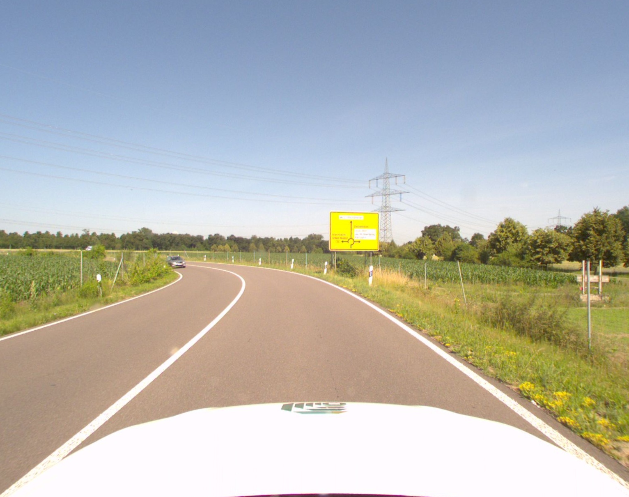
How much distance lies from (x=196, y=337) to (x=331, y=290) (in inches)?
365

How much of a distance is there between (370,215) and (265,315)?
1842 cm

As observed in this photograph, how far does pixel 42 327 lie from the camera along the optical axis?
9.20 metres

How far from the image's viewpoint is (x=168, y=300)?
14.5 meters

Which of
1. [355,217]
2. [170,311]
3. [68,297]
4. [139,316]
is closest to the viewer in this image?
[139,316]

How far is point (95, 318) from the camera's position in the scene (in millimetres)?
10576

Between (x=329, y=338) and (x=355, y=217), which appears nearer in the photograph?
(x=329, y=338)

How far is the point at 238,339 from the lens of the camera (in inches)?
285

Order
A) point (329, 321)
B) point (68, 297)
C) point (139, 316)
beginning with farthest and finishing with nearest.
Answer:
point (68, 297) → point (139, 316) → point (329, 321)

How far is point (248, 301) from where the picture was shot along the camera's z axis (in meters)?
13.3

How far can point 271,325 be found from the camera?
8.70 metres

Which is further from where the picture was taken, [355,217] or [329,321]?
[355,217]

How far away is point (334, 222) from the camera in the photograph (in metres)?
26.8

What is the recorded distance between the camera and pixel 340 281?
20.1 metres

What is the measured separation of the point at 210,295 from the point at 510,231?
5418 centimetres

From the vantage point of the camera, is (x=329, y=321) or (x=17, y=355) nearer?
(x=17, y=355)

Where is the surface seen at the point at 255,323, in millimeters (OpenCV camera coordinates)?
(-1358, 1659, 8975)

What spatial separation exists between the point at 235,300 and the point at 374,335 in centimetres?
727

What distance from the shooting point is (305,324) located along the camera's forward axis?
8694mm

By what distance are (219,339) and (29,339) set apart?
158 inches

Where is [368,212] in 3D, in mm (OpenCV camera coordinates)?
(3642, -2440, 27339)

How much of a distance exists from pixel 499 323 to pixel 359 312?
3288 millimetres

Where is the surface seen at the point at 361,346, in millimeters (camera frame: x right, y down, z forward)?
(777, 1601, 6595)
